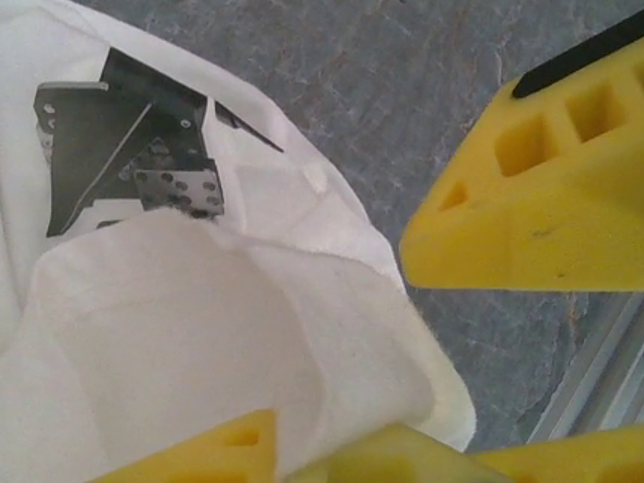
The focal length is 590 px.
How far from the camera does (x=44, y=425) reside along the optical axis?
0.14 m

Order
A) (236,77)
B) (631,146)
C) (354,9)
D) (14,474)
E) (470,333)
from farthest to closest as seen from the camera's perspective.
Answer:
(354,9), (470,333), (236,77), (14,474), (631,146)

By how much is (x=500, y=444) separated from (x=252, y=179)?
19.5 centimetres

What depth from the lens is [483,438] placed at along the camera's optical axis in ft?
1.01

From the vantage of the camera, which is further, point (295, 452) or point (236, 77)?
point (236, 77)

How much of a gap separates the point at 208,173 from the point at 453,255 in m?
0.11

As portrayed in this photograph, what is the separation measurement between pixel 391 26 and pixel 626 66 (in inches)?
10.89

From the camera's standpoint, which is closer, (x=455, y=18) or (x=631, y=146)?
(x=631, y=146)

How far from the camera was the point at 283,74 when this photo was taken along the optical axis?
0.31 m

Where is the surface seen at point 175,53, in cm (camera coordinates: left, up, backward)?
(6.6, 8.5, -25.8)

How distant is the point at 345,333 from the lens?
8.3 centimetres

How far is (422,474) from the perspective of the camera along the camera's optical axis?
0.222 ft

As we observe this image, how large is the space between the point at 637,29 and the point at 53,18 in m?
0.18

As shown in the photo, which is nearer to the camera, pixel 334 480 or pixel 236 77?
pixel 334 480

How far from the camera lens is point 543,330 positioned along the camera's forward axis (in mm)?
348

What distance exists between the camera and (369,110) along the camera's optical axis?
1.078ft

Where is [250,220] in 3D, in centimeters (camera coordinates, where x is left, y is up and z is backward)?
(2.6, 0.8, -21.1)

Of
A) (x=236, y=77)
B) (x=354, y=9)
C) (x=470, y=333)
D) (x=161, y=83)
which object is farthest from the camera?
(x=354, y=9)

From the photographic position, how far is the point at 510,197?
0.328 feet

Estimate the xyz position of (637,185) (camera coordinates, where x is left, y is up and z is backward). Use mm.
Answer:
(-51, 9, -99)

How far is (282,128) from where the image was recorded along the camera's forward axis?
270 mm

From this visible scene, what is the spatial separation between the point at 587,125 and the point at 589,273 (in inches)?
1.19

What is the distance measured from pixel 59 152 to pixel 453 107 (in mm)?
250
